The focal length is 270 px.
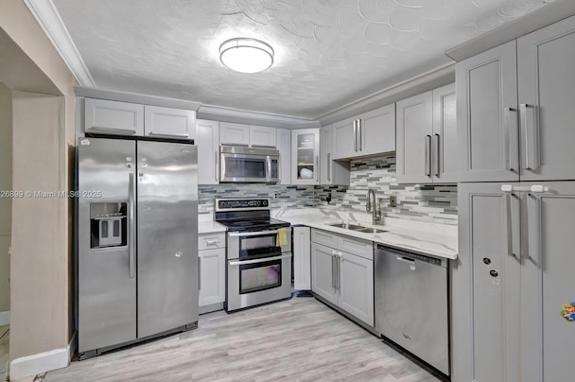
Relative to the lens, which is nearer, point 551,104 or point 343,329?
point 551,104

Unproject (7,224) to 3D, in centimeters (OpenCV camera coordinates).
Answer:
(-289, 35, 273)

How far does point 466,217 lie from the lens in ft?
5.82

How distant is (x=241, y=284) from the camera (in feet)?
10.1

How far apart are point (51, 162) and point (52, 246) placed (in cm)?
66

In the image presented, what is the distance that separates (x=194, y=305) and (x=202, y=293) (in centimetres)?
29

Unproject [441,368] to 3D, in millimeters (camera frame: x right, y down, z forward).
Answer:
(1108, 1281, 1955)

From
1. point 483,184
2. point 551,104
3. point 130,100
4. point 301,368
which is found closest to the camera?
point 551,104

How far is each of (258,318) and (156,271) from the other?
3.91 ft

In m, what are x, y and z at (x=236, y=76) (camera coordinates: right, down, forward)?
(-0.46, -1.05, 2.49)

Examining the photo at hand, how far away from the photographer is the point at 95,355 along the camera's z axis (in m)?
2.25

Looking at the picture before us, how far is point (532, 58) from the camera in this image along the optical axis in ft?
4.85

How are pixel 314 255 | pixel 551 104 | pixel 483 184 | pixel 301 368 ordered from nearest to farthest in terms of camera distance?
pixel 551 104
pixel 483 184
pixel 301 368
pixel 314 255

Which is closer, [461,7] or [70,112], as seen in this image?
[461,7]

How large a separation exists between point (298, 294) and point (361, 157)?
194cm

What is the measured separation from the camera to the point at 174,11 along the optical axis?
1.59 metres

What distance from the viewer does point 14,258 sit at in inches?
78.3

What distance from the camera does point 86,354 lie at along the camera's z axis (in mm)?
2228

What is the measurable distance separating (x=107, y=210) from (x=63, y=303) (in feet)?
2.60

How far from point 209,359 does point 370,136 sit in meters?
2.68

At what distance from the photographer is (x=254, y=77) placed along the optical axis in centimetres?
251

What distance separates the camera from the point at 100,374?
2023mm

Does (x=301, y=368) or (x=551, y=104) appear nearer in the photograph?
(x=551, y=104)
